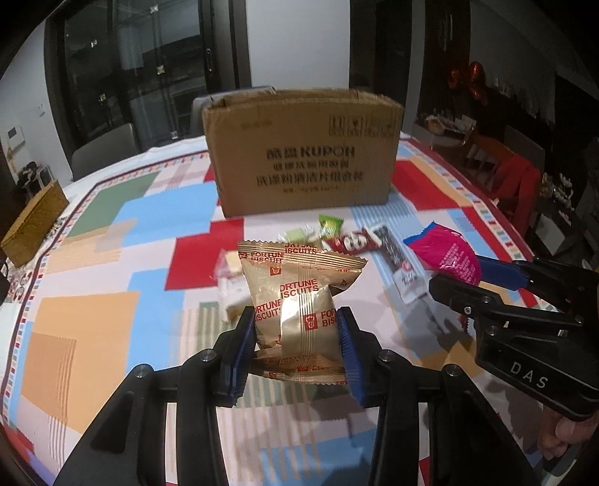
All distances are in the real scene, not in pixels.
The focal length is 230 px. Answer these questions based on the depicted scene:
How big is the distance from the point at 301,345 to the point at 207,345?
13.3cm

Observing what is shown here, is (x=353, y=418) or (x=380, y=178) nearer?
(x=353, y=418)

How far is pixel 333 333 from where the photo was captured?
0.093m

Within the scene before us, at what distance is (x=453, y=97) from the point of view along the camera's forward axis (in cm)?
164.2

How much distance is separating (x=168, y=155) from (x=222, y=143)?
0.432 metres

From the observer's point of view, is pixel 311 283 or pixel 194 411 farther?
pixel 311 283

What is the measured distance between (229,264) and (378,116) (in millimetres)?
232

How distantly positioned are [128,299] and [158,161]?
448 mm

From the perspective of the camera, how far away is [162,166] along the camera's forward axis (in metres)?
0.466

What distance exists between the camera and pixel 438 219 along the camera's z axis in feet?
0.968

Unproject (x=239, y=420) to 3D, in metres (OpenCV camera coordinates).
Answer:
(-0.044, 0.130, 0.141)

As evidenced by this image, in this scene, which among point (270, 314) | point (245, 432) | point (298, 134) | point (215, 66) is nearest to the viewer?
point (270, 314)

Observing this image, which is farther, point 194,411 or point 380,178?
point 380,178

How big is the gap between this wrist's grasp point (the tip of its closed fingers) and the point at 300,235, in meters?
0.144

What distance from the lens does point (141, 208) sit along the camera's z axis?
0.343m

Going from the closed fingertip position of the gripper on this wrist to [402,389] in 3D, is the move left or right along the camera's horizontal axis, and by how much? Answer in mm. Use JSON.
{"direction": "right", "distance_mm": 33}

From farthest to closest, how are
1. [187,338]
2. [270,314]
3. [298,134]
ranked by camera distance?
[298,134], [187,338], [270,314]

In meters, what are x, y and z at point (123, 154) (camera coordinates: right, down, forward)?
(-0.653, -0.374, 0.625)

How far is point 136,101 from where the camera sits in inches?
39.52

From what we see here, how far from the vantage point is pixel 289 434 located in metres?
0.134

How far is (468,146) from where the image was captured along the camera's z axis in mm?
621

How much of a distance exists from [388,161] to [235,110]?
188 mm

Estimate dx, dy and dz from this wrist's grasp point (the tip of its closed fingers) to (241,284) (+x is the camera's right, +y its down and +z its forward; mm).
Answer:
(-48, -8, 68)

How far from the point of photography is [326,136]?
22.7 cm

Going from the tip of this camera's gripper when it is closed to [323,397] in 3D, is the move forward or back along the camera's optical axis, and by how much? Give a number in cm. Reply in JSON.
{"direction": "forward", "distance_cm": 2.4}

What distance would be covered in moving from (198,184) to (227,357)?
37.9 centimetres

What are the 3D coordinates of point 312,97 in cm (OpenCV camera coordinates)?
(2.5, -24.9, 30.3)
